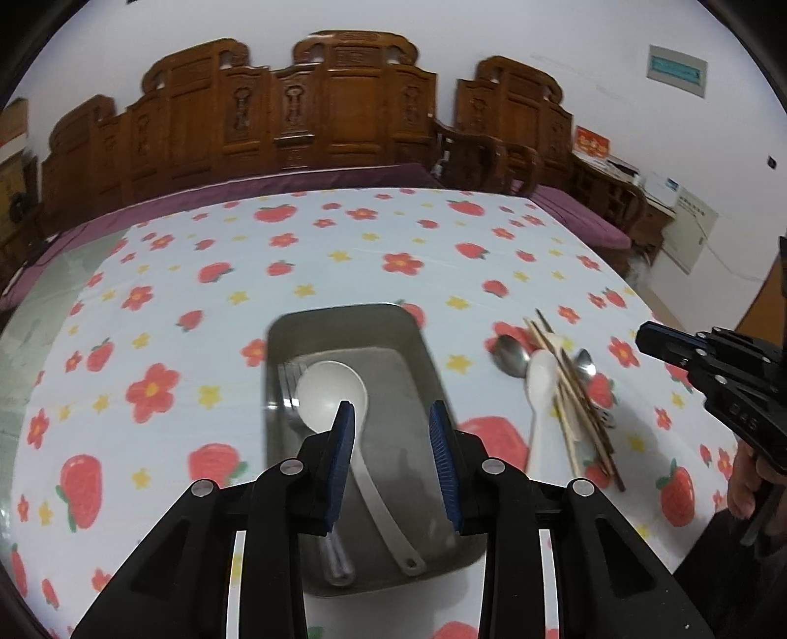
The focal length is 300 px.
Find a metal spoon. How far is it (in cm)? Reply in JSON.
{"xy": [512, 356], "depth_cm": 28.1}
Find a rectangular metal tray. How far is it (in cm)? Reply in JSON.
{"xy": [422, 372], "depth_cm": 24.7}
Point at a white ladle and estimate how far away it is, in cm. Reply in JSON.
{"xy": [328, 394], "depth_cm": 22.6}
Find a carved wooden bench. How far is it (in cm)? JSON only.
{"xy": [319, 112], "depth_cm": 95.8}
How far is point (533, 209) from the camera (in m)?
0.66
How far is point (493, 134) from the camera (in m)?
1.15
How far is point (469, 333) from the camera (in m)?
0.33
